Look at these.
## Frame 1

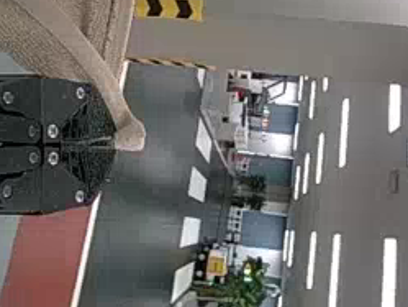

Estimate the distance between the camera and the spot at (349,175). Approx. 5.48 meters.
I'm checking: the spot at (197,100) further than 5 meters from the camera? Yep.
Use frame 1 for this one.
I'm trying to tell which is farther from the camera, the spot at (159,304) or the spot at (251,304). The spot at (251,304).
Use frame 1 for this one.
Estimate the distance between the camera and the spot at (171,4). Approx. 2.17 meters.
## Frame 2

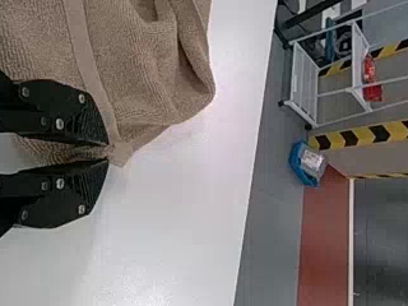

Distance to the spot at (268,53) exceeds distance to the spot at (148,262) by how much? Approx. 0.17 meters.
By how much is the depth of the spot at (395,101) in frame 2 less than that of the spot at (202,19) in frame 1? 0.42 meters.
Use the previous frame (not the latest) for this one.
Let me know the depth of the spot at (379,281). Approx. 3.76 meters.
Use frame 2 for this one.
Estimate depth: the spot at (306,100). Approx. 2.07 meters.
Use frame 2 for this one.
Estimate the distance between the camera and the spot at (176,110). Approx. 0.26 meters.
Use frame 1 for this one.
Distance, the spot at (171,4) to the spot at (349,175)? Approx. 4.34 meters.
